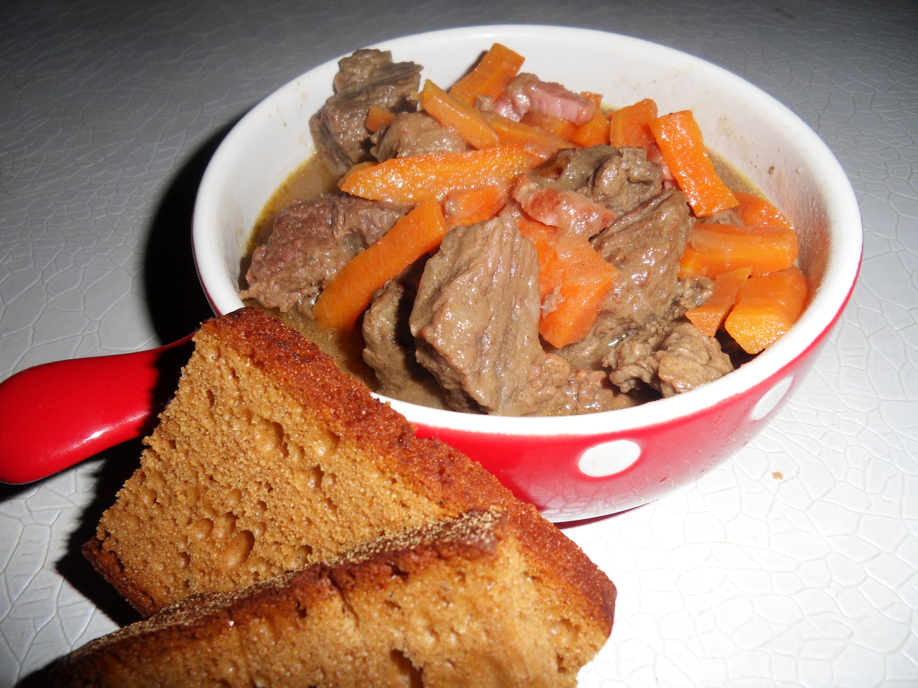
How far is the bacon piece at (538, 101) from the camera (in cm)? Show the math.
Edges: (504, 90), (590, 120)
Actual span: about 2.7 cm
Span in the image = sqrt((590 - 504)^2 + (120 - 90)^2) = 91 px
Focal length: about 640 px
Depth = focal length * actual span / span in the image = 640 * 2.7 / 91 = 19.0 cm
